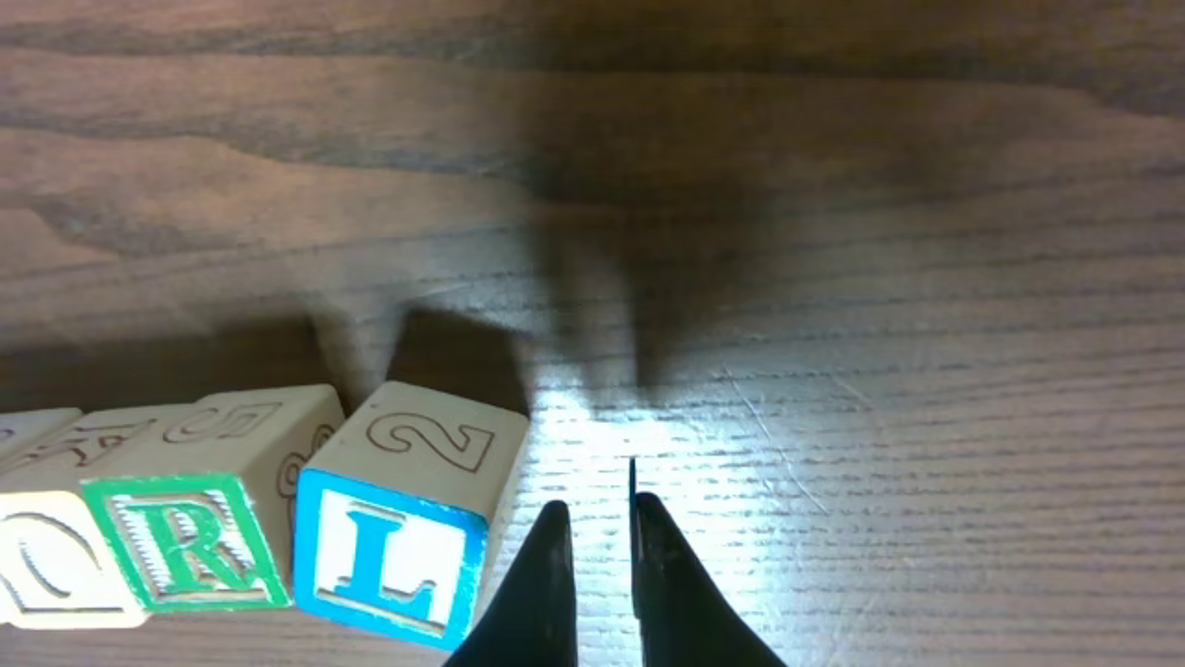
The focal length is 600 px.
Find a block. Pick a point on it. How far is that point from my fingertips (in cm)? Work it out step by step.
Where the fingertips would meet: at (585, 551), depth: about 9.5 cm
Block: at (404, 475), depth: about 9.3 cm
Ahead = object depth - fingertip depth = 9.3 - 9.5 = -0.2 cm
Right of the fingertips: about -2.8 cm
Down from the fingertips: about -1.2 cm
Total distance = sqrt(ahead^2 + right^2 + down^2) = sqrt((-0.2)^2 + (-2.8)^2 + (-1.2)^2) = 3.1 cm
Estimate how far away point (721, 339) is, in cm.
10.6
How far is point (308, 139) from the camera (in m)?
0.102
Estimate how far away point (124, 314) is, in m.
0.119
